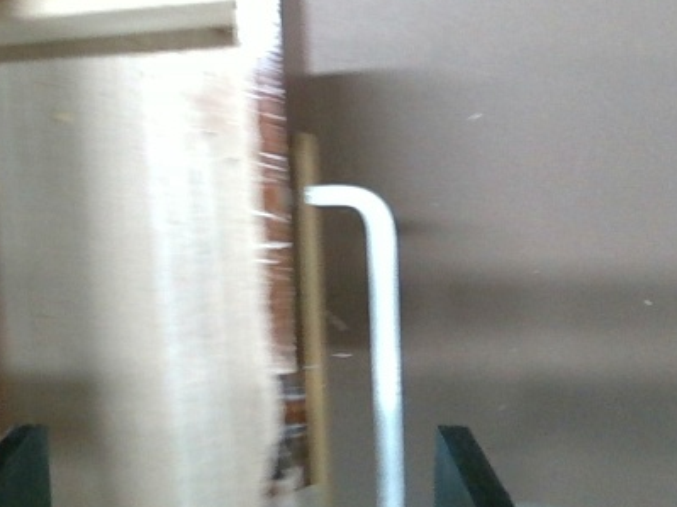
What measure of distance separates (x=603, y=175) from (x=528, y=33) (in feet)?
0.296

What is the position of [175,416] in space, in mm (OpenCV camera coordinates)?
(-68, 68, 275)

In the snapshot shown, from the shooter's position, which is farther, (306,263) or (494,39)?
(494,39)

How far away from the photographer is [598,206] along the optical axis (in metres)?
0.381

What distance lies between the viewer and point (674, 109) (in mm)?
366

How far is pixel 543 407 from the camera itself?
0.406m

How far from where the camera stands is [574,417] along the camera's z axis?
15.93 inches

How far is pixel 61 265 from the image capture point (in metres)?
0.262

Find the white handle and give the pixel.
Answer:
(387,380)

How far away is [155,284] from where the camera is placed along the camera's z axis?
0.267m

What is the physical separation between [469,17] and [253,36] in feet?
0.667

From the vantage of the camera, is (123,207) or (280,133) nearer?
(280,133)

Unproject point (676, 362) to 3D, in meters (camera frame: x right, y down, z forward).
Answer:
(0.189, 0.060, 0.390)

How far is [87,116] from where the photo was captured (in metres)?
0.254

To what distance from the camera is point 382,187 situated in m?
0.397

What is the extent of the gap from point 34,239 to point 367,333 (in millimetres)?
218

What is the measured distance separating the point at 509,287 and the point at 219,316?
0.198 meters

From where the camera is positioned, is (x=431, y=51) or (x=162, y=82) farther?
(x=431, y=51)
